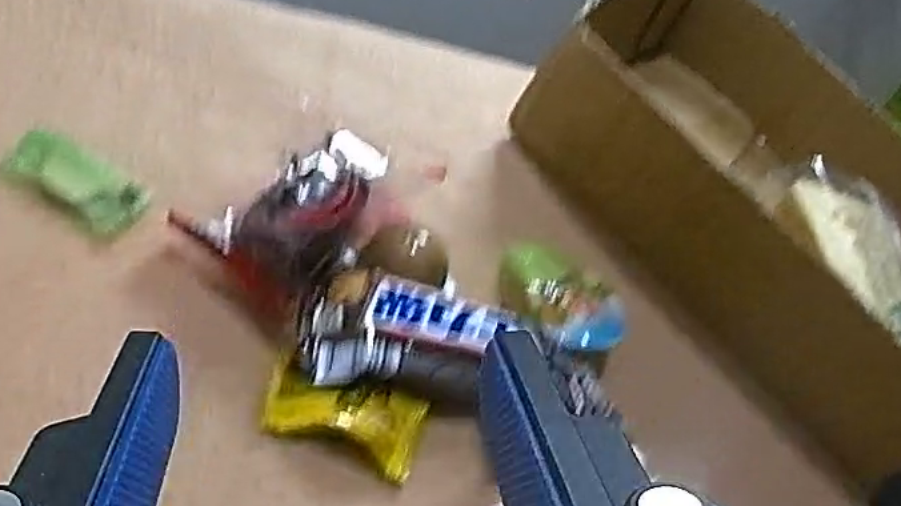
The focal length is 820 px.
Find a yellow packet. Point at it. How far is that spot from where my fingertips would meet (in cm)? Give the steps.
Where the fingertips would meet: at (329, 354), depth ≈ 13.1 cm
Yellow packet: at (371, 412), depth ≈ 21.7 cm
Forward = object depth - fingertip depth = 21.7 - 13.1 = 8.6 cm
Right of the fingertips ≈ 1.1 cm
Down from the fingertips ≈ 4.0 cm
Distance = √(forward² + right² + down²) = √(8.6² + 1.1² + 4.0²) = 9.5 cm
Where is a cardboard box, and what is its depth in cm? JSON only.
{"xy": [623, 117], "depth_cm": 28.9}
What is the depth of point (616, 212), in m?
0.31
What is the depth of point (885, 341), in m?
0.23
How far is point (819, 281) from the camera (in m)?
0.25
